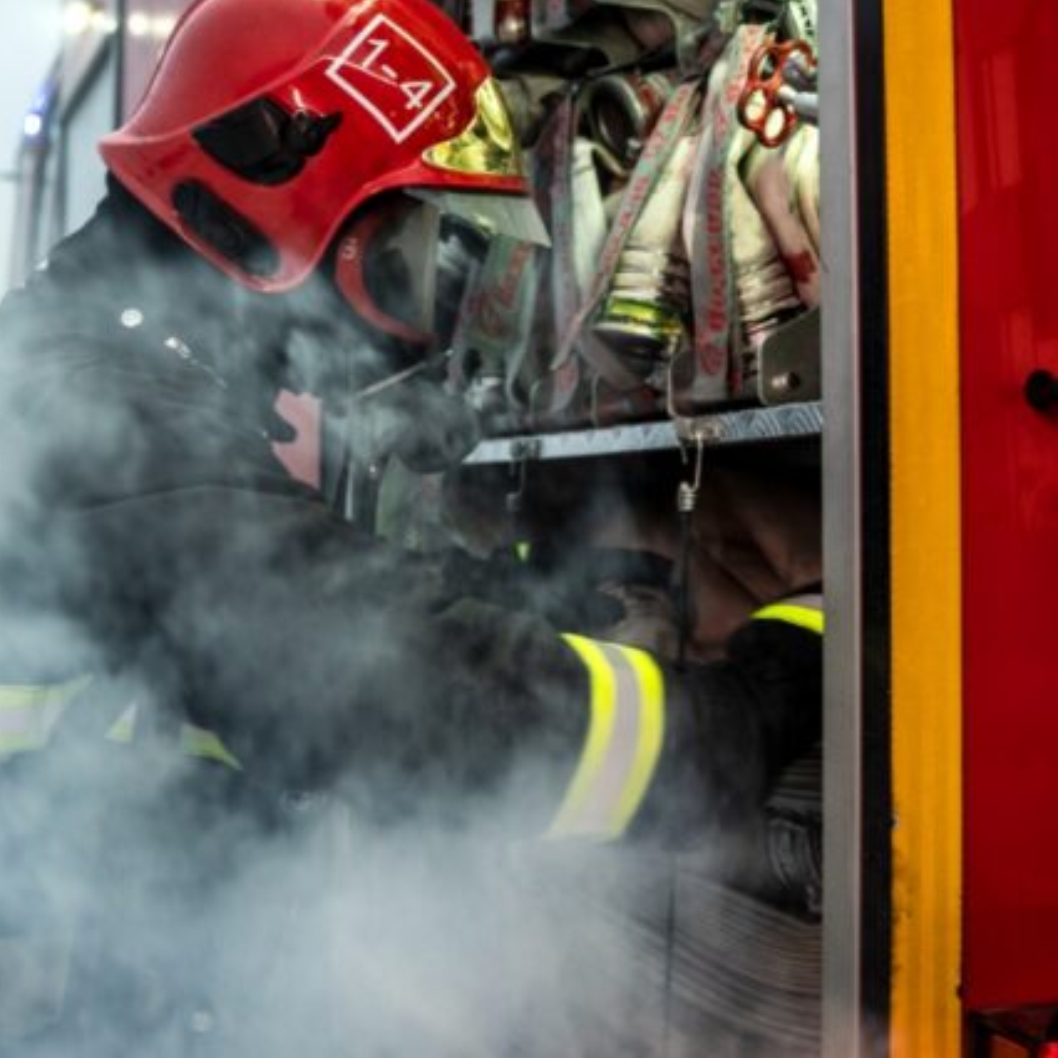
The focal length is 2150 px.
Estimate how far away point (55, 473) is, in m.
1.48
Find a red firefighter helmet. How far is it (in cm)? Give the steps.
Position in the image: (309, 115)
Edges: (110, 165), (488, 70)
Span in pixels = √((488 - 110)² + (165 - 70)²) = 390 px
True span ≈ 31.5 cm
Depth = focal length × true span / span in pixels = 2150 × 31.5 / 390 = 173.7 cm
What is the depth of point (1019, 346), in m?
1.26
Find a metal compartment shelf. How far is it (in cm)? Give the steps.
Position in the image: (656, 435)
Edges: (465, 458), (823, 418)
Span in pixels = √((823 - 465)² + (458 - 418)²) = 360 px
True span ≈ 28.3 cm
Depth = focal length × true span / span in pixels = 2150 × 28.3 / 360 = 169.0 cm
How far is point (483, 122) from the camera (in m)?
1.79
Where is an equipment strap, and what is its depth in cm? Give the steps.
Position in the image: (714, 222)
Edges: (704, 396), (733, 33)
Span in pixels = √((733 - 704)² + (396 - 33)²) = 364 px
True span ≈ 30.4 cm
Depth = focal length × true span / span in pixels = 2150 × 30.4 / 364 = 179.6 cm
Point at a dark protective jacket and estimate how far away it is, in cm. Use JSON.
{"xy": [207, 691], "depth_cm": 146.2}
